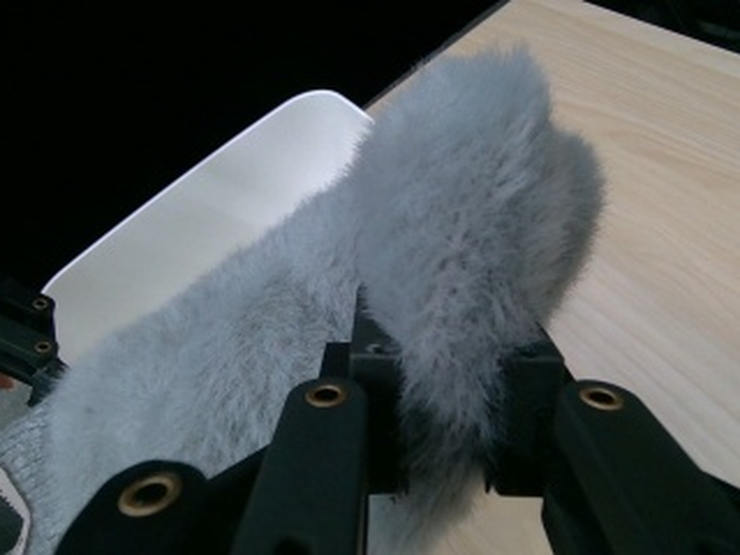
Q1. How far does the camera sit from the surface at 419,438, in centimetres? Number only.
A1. 8.0

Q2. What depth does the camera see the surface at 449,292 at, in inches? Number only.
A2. 3.2

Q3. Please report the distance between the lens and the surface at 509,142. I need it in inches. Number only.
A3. 3.4

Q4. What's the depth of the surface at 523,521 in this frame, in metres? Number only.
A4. 0.269

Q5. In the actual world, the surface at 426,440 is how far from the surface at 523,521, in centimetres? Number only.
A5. 23.0

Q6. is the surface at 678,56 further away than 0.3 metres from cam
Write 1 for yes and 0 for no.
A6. 1

